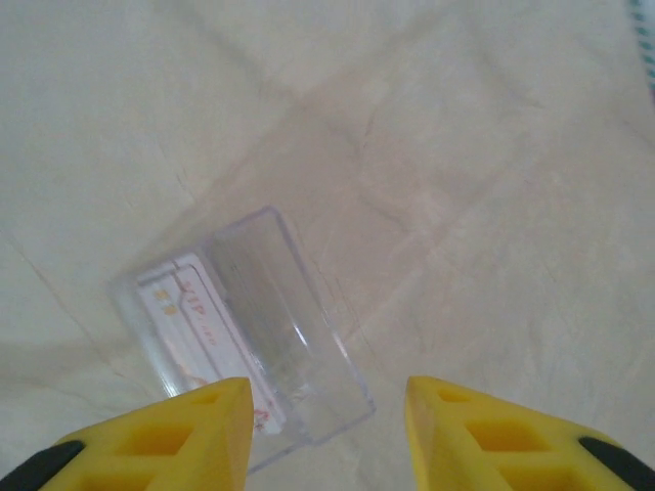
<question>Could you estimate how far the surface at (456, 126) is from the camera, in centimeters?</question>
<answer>Roughly 26.4 centimeters from the viewpoint.</answer>
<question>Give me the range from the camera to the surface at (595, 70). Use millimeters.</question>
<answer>About 302 millimeters.</answer>
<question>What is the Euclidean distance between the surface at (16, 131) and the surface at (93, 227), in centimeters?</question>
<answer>roughly 5.5 centimeters</answer>
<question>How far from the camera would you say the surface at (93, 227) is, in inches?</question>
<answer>I'd estimate 7.8 inches.</answer>
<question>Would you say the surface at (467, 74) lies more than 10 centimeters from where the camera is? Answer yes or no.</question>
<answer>yes</answer>
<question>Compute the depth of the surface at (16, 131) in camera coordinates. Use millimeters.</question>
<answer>The camera is 187 millimeters from the surface at (16, 131).</answer>
